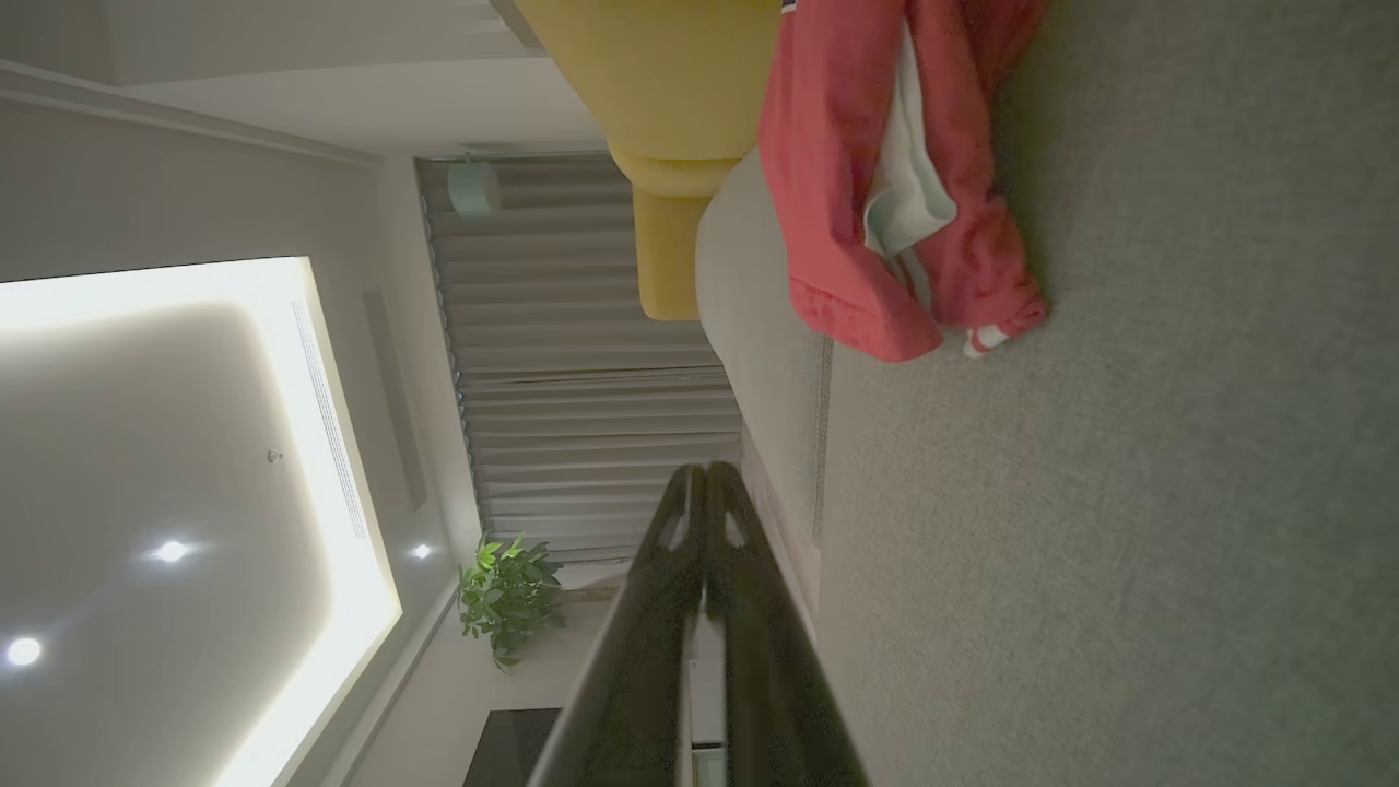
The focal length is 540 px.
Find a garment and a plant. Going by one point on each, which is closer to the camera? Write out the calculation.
Garment: pixel (863, 165), depth ~ 16.8 cm
Plant: pixel (508, 596), depth ~ 334.8 cm
Compare the depths: 16.8 < 334.8
Closer to the camera: garment
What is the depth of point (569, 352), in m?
3.754
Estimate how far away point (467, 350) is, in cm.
373.2
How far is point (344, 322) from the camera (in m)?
3.025
